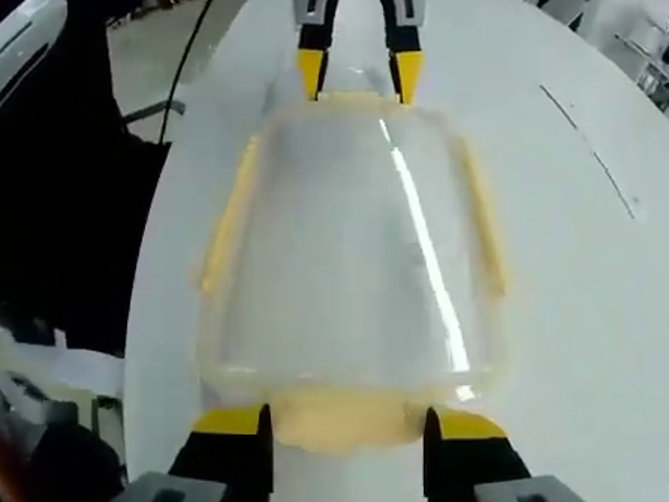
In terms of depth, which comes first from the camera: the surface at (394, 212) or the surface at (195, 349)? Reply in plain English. The nearer to the camera, of the surface at (394, 212) and the surface at (195, 349), is the surface at (195, 349).
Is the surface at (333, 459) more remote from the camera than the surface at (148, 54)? no
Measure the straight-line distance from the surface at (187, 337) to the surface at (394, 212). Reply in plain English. The real-world distance between the surface at (187, 337) and the surface at (394, 212) is approximately 196 mm.
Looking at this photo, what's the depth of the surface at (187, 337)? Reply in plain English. Measured from the camera, the surface at (187, 337) is 222 mm away.
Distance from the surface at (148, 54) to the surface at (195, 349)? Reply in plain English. A string stretched from the surface at (195, 349) to the surface at (148, 54) would measure 3512 mm.
